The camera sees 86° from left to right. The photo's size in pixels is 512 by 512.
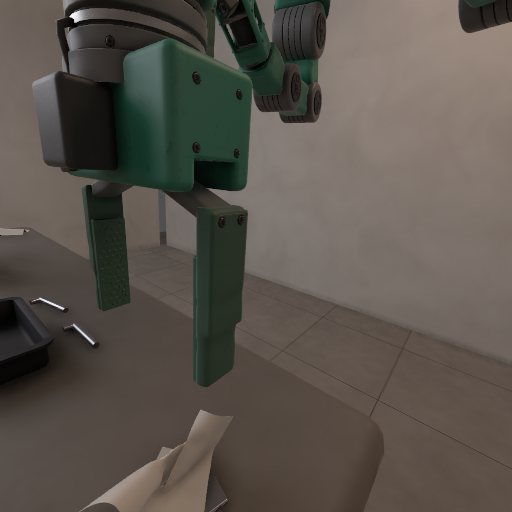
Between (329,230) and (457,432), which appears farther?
(329,230)

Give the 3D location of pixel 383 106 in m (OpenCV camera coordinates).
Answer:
(0.841, -0.986, 1.808)

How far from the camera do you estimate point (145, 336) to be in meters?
0.44

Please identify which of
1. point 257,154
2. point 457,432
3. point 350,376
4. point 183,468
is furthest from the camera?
point 257,154

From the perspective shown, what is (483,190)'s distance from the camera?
157.9 centimetres

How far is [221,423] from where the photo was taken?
0.784ft

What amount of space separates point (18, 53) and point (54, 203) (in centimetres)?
118.3

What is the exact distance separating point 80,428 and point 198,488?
14.4 cm

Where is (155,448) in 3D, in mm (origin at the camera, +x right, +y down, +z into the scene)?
(-97, 186, 265)

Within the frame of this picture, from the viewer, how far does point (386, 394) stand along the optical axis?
4.451ft

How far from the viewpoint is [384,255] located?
198.1cm

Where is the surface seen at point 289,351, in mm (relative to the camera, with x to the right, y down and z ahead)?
(200, 570, 1635)

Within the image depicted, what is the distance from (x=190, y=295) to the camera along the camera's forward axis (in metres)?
2.27

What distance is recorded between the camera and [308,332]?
72.73 inches

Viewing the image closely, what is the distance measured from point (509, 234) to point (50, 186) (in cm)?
350.6

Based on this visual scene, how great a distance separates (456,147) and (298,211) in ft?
3.70

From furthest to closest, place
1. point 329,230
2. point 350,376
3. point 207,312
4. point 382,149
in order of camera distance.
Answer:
point 329,230, point 382,149, point 350,376, point 207,312

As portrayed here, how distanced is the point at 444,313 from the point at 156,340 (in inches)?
78.36

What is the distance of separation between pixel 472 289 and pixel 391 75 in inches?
56.73

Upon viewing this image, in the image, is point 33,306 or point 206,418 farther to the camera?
point 33,306

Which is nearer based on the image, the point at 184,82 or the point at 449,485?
the point at 184,82

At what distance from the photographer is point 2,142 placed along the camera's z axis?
7.264ft

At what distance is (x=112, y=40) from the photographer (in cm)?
11.0
